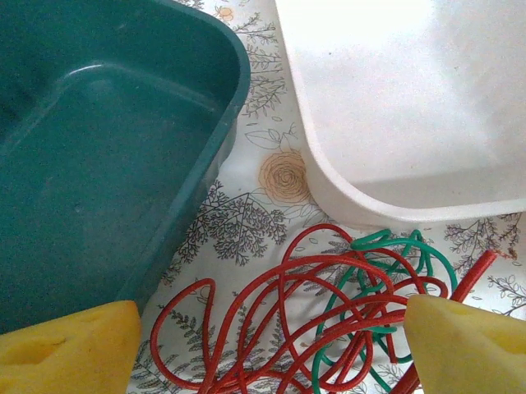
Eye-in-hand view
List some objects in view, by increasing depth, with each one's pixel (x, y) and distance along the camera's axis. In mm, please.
1. red cable: [385, 308]; 169 mm
2. green cable: [381, 239]; 191 mm
3. dark green plastic bin: [117, 117]; 225 mm
4. white plastic bin: [413, 112]; 239 mm

